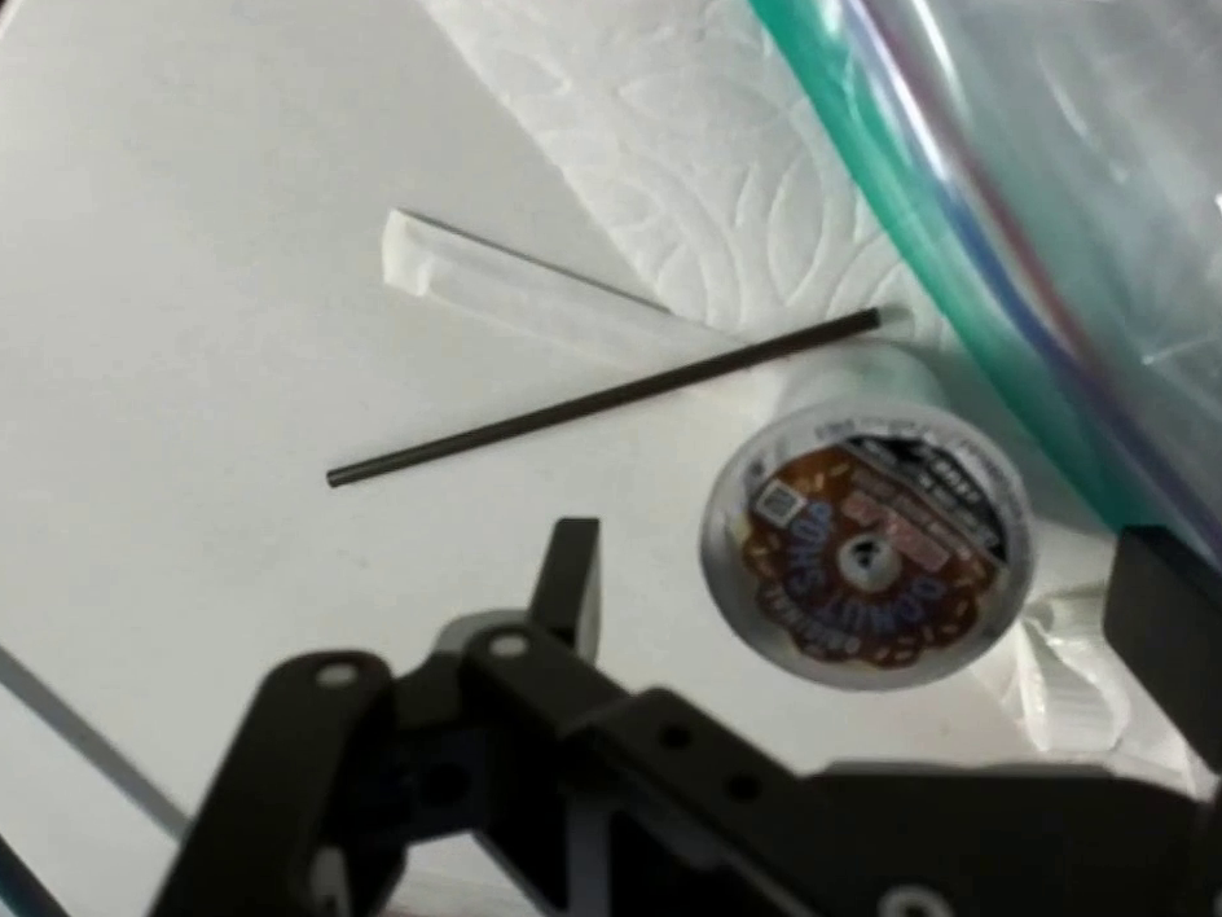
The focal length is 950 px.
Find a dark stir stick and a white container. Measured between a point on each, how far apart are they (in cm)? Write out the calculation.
Dark stir stick: pixel (603, 396), depth ≈ 18.5 cm
White container: pixel (871, 556), depth ≈ 14.2 cm
Gap across the image ≈ 5.1 cm
Depth gap = 18.5 - 14.2 = 4.3 cm
Distance = sqrt(gap across the image^2 + depth gap^2) = sqrt(5.1^2 + 4.3^2) = 6.7 cm
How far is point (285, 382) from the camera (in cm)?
19.5
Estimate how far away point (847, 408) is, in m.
0.133
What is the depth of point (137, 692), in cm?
24.2
